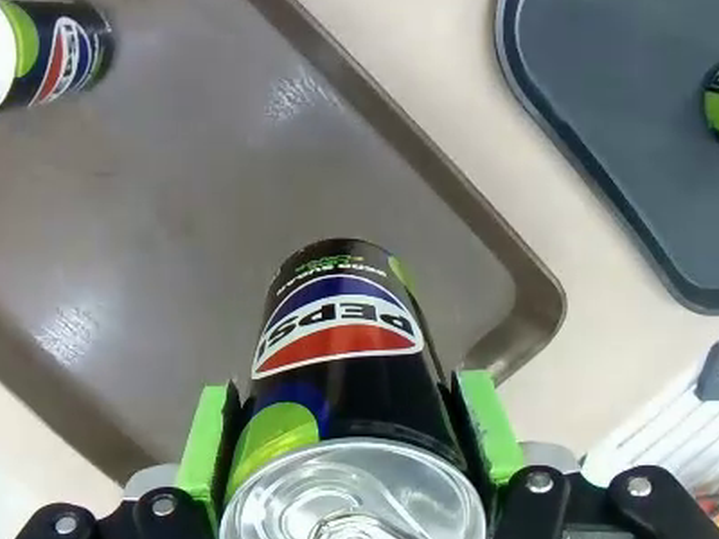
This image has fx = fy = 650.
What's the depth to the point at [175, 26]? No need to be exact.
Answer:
31 centimeters
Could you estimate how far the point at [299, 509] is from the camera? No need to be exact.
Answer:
11 centimeters
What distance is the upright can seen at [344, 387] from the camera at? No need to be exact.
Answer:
12 centimeters
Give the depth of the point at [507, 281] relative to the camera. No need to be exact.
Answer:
37 centimeters
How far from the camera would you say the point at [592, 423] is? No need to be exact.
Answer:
41 centimeters
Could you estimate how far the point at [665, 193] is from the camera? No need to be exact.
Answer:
35 centimeters
